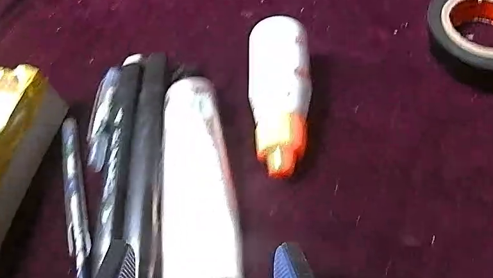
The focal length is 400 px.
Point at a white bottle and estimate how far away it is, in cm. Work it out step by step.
Location: (281, 92)
Opposite edges: (248, 96), (311, 96)
Size in pixels = 311 − 248 = 63 px
Real size ≈ 2.6 cm
Depth = focal length × real size / size in pixels = 400 × 2.6 / 63 = 16.5 cm
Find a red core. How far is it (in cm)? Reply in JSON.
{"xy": [487, 29], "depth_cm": 14.9}
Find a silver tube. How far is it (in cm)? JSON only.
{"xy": [200, 188], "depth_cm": 15.8}
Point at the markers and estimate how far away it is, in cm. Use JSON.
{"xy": [143, 162], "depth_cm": 17.3}
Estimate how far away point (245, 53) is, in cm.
20.2
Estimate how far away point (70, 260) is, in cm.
17.8
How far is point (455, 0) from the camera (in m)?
0.15
